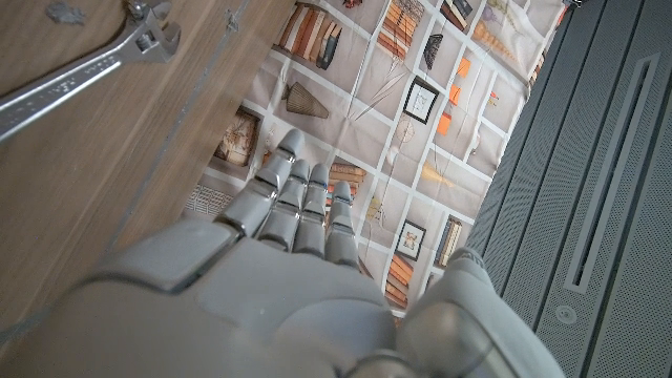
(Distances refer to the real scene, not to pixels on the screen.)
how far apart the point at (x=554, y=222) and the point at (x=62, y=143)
175.4 cm.
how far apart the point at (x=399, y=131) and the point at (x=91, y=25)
67.6 cm.
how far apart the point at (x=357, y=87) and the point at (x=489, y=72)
50.2 cm.
